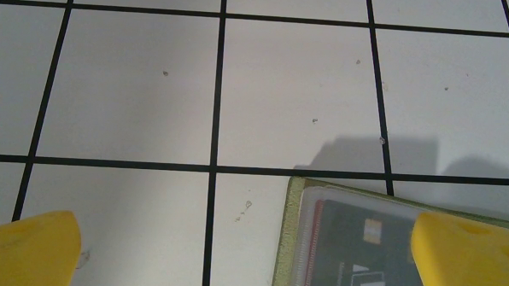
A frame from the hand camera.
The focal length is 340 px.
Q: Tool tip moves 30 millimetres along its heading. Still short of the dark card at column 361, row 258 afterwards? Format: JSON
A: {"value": true}
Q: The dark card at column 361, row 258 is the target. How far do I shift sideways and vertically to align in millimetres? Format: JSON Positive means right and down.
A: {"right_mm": 61, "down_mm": 76}
